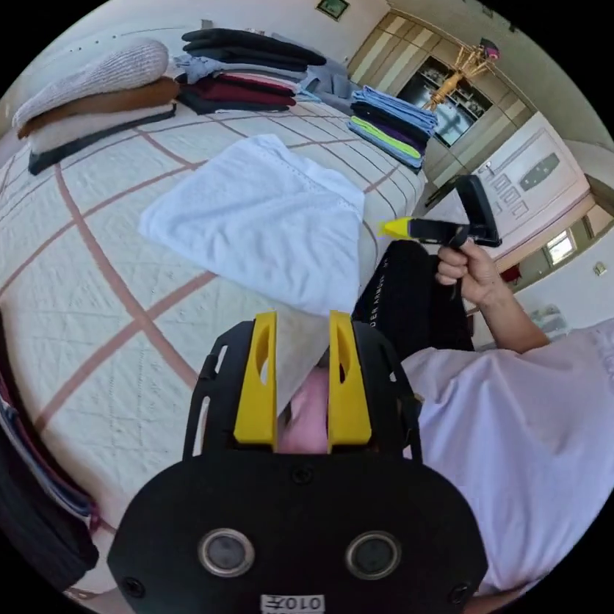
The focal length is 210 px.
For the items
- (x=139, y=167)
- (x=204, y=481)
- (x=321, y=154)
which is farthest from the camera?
(x=321, y=154)

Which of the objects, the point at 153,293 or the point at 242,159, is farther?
the point at 242,159

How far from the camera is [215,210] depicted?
11.79 inches

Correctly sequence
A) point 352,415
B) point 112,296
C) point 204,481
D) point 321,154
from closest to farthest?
1. point 204,481
2. point 352,415
3. point 112,296
4. point 321,154

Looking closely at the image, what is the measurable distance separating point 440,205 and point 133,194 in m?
3.22

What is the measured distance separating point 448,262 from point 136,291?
0.43 m

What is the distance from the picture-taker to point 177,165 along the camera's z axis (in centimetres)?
31.7

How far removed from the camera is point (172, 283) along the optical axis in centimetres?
23.0

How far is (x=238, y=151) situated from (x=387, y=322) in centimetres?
54.3

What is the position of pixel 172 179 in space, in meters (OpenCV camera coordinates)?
(-0.250, -0.248, 0.296)

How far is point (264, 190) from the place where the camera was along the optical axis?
36.5 centimetres

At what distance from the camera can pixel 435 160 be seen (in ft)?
9.87

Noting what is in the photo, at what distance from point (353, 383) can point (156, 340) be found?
22.4cm

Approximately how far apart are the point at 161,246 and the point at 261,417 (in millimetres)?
286

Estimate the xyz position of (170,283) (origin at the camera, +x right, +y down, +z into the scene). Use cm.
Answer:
(-17.6, -3.3, 22.9)

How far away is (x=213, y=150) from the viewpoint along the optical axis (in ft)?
1.24

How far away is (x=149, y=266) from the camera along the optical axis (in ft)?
0.73

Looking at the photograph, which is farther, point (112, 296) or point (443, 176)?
point (443, 176)

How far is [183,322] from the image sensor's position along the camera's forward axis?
0.717 feet

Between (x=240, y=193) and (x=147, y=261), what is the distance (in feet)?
0.69

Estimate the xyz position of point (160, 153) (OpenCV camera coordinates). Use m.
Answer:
(-0.325, -0.361, 0.317)

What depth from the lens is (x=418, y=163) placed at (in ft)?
3.07

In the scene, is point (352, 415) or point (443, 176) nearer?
point (352, 415)
